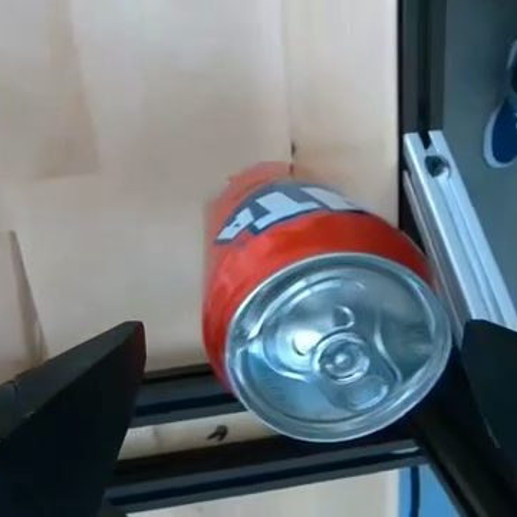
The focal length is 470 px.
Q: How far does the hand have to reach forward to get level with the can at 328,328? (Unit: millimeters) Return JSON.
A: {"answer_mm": 6}
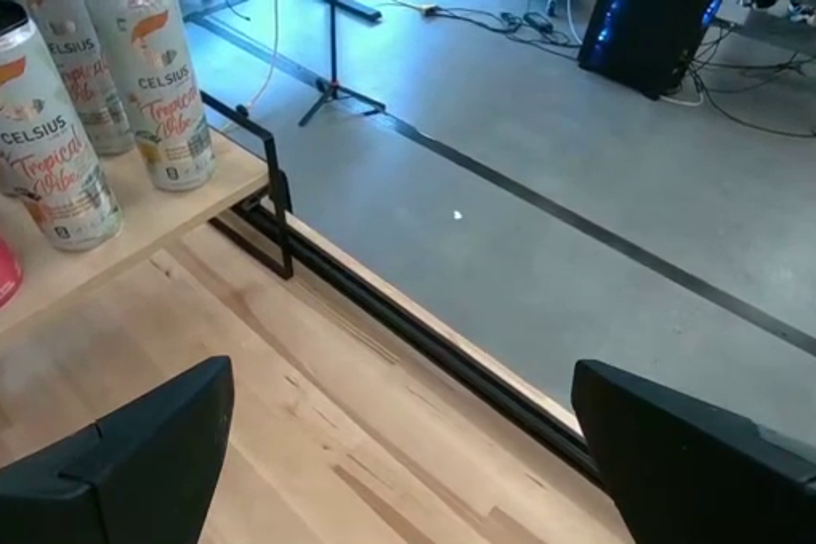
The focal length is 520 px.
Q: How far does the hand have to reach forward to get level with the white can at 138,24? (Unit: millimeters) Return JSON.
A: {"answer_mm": 268}
